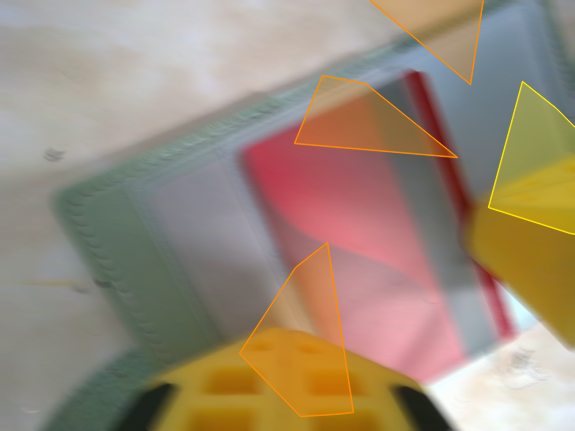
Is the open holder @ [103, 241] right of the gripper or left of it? Left
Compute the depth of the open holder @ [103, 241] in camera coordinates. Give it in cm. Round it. 8 centimeters
